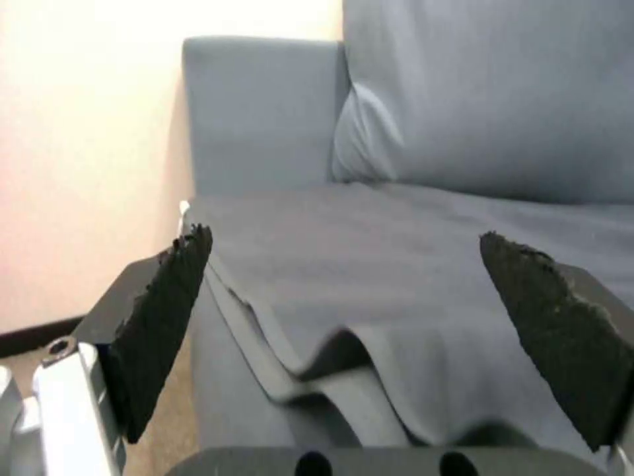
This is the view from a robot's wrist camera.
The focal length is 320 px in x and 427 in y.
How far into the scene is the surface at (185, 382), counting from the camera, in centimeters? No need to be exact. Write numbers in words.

seventy-one centimetres

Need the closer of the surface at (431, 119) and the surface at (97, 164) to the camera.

the surface at (431, 119)

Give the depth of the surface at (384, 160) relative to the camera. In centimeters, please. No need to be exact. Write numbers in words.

seventy-six centimetres

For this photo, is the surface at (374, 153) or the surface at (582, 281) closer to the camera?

the surface at (582, 281)

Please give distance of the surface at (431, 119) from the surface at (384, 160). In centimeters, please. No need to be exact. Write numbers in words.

thirteen centimetres

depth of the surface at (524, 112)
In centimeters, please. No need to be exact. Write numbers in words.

fifty-three centimetres

